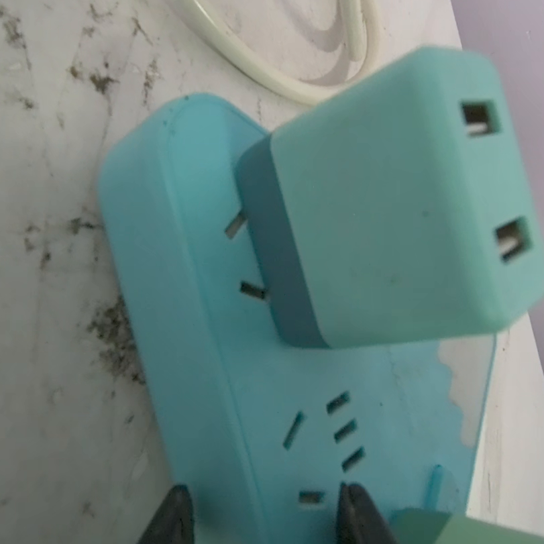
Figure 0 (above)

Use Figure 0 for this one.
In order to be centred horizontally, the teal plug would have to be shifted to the left.
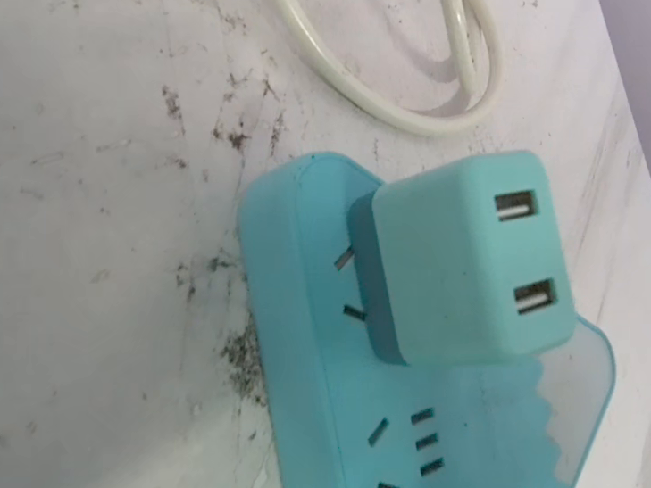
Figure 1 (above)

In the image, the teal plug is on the right.
